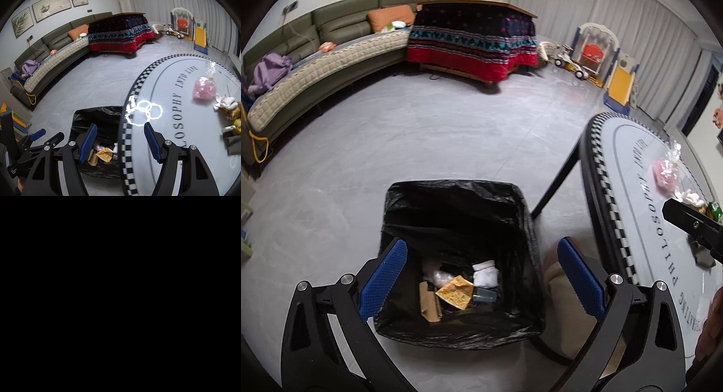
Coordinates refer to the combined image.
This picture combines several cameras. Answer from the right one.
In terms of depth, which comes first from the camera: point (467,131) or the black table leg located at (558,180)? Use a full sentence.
Between point (467,131) and the black table leg located at (558,180), the one closer to the camera is the black table leg located at (558,180).

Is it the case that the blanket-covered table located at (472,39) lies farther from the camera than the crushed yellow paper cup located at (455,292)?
Yes

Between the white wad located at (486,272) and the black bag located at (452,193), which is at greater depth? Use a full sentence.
Given the white wad located at (486,272) and the black bag located at (452,193), the farther one from the lens is the white wad.

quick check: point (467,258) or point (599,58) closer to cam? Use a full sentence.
Of the two, point (467,258) and point (599,58), the one nearest the camera is point (467,258).

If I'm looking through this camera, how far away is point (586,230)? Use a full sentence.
The camera is separated from point (586,230) by 661 mm.

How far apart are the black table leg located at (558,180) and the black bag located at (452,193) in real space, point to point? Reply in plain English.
Straight-line distance, the black table leg located at (558,180) to the black bag located at (452,193): 279 mm.

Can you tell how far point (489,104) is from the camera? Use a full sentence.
From the viewpoint of this photo, point (489,104) is 1084 mm away.

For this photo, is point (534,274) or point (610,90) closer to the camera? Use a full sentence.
Of point (610,90) and point (534,274), the one nearer the lens is point (534,274).

